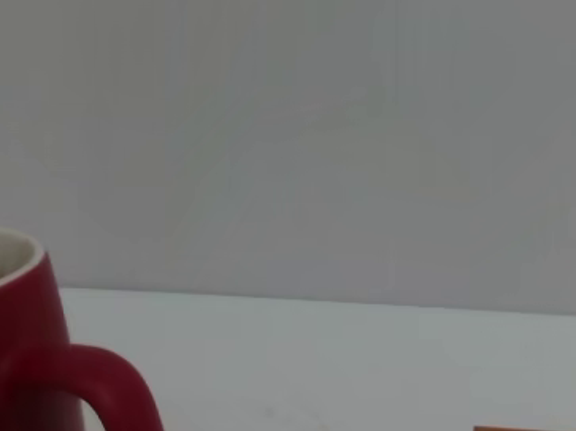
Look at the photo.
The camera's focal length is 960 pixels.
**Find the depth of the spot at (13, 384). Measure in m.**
about 0.229 m

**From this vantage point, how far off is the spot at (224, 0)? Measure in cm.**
about 43.9 cm

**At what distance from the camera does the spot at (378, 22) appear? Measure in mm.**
about 425 mm

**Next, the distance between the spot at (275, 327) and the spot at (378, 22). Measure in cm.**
about 14.7 cm

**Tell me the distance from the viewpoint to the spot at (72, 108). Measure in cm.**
about 47.5 cm

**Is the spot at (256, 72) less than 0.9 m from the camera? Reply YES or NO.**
YES

